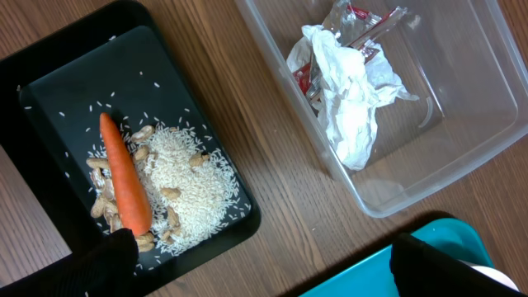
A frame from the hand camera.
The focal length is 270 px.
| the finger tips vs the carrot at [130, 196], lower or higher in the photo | lower |
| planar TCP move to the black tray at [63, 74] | 0.222 meters left, 0.018 meters up |
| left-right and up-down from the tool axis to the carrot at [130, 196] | 0.142 meters left, 0.096 meters down |
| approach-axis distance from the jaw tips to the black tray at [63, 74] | 0.226 meters |
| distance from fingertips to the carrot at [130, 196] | 0.234 meters |
